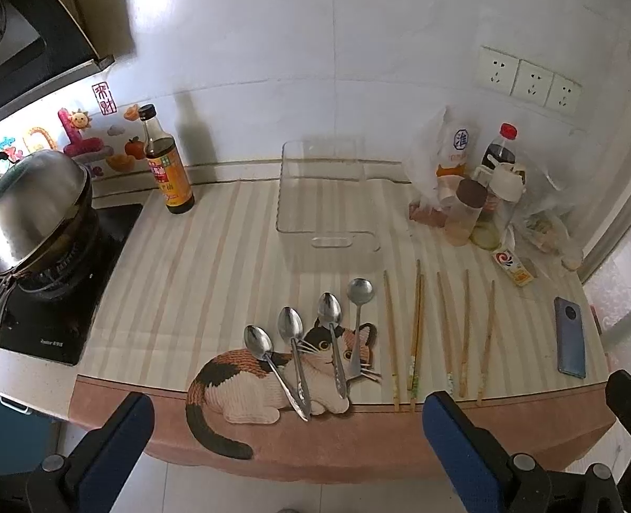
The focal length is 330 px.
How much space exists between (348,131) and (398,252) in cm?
25.3

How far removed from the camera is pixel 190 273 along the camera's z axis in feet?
1.729

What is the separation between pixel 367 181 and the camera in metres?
0.670

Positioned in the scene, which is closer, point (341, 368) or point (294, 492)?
point (341, 368)

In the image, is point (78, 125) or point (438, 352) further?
point (78, 125)

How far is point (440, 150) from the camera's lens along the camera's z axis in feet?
1.747

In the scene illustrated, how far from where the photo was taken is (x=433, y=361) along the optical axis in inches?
16.80

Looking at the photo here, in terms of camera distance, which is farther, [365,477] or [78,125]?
[78,125]

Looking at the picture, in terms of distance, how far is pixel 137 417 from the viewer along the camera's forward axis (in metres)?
0.084

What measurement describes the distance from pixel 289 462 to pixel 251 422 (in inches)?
2.89

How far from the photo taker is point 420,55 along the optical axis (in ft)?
1.511

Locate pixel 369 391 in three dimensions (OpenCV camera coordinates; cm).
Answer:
(7.5, 17.8, 40.1)

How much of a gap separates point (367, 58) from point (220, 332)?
0.514 meters

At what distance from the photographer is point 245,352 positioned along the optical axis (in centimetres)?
43.6

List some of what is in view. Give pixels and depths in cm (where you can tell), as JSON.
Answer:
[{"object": "covered wok", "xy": [32, 210], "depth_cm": 38.0}, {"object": "clear plastic organizer tray", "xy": [327, 204]}, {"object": "printed cat", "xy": [253, 388], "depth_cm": 40.2}, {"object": "striped tablecloth", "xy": [206, 267], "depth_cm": 53.4}]

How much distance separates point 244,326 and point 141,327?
17.7 centimetres

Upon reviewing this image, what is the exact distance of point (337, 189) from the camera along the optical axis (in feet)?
2.140

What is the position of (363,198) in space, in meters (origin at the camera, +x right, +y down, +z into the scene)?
(0.097, -0.117, 0.635)
